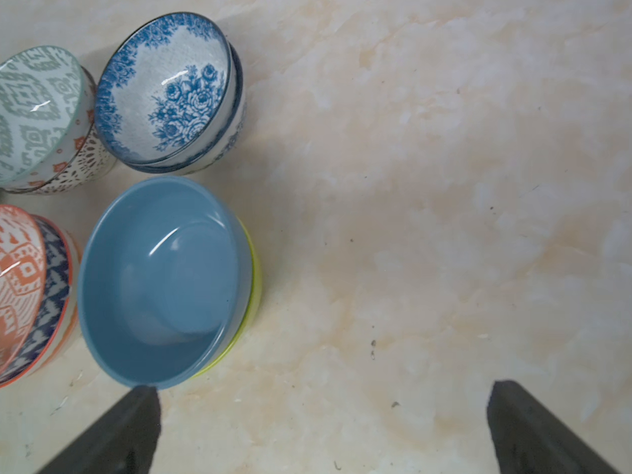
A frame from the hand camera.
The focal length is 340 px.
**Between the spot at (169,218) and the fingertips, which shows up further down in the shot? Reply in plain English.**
The fingertips are further down in the shot.

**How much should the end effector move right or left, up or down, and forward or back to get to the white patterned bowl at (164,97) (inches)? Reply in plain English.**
The move that takes the tool tip to the white patterned bowl at (164,97), in its own frame, is 5.5 inches to the left, 0.9 inches up and 9.3 inches forward.

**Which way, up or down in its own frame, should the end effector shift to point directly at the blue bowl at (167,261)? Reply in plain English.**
To aim directly at the blue bowl at (167,261), the end effector must shift, in its own frame, down.

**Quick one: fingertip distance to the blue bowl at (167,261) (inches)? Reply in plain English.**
The distance from the fingertips to the blue bowl at (167,261) is 7.4 inches.

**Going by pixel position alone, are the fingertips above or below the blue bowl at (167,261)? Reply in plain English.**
The fingertips appear below the blue bowl at (167,261) in the photo.

